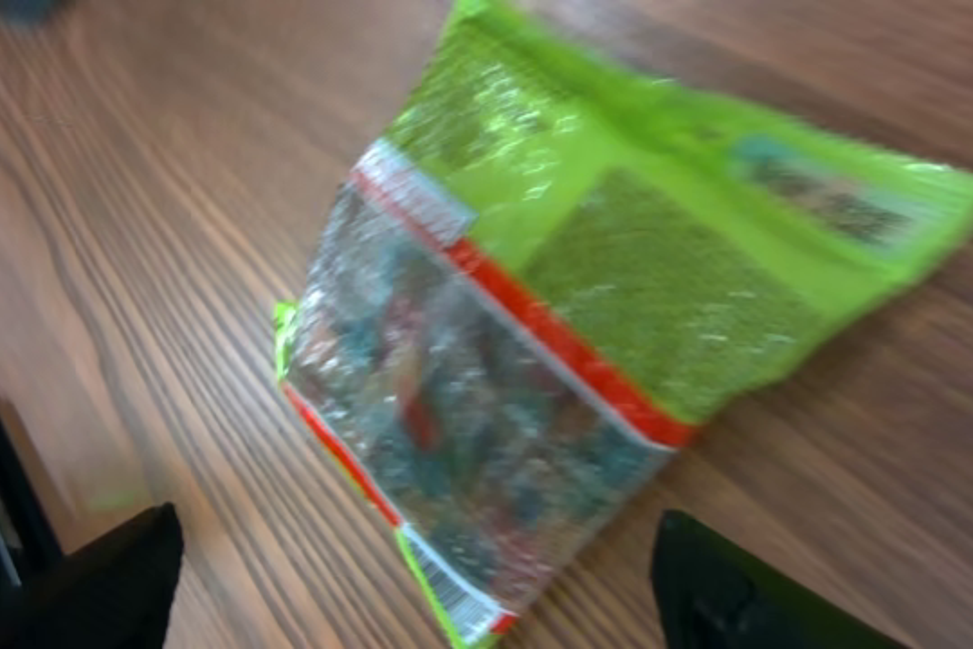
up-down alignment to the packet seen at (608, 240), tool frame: 3.0 centimetres up
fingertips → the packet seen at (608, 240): 8.8 centimetres
